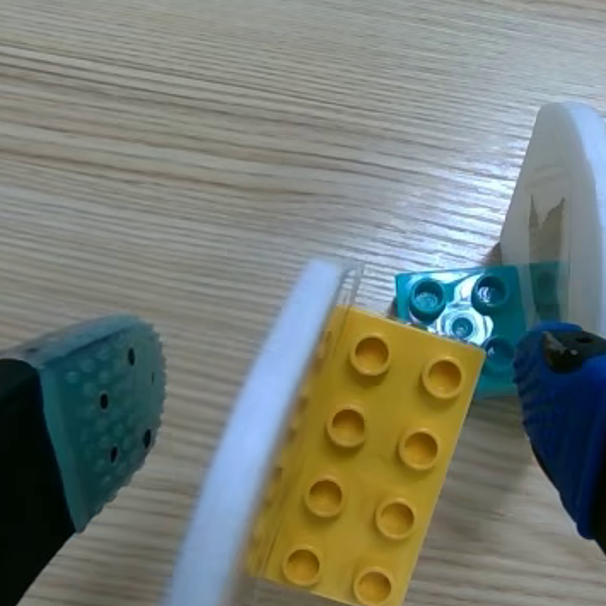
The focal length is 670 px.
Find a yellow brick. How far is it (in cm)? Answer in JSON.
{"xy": [393, 386], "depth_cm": 13.8}
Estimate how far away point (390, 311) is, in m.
0.202
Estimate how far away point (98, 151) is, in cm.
20.7
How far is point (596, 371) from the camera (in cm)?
10.7
